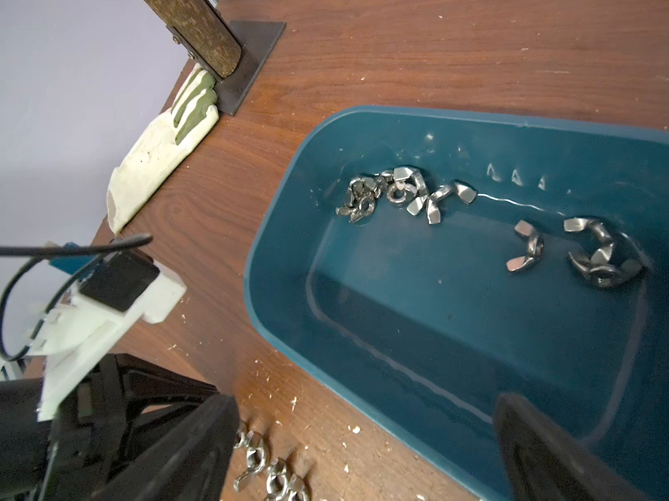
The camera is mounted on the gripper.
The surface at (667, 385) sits 5 inches from the camera.
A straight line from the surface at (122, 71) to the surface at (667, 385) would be 29 inches long.
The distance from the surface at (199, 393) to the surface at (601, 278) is 12 inches.
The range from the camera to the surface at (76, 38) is 18 inches.
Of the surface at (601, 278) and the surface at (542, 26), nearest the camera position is the surface at (601, 278).
